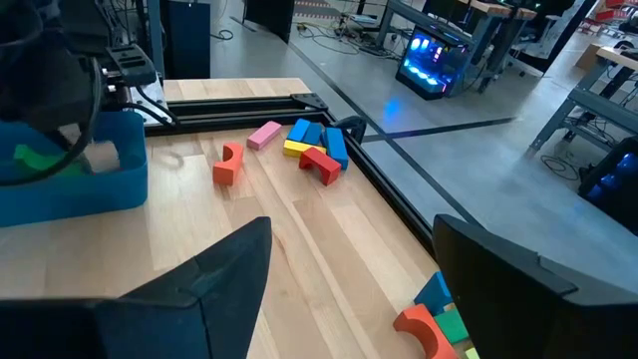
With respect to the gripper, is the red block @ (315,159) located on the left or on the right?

left

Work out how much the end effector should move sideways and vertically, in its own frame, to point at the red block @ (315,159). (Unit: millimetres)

left by 15, down by 97

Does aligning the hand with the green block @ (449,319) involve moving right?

Yes

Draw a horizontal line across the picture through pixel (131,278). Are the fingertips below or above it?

Above

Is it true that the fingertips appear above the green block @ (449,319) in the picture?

Yes

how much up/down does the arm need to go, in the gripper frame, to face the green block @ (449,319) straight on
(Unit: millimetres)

down by 207

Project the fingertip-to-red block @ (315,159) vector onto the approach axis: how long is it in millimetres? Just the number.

392

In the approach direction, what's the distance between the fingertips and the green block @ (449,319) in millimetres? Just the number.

171

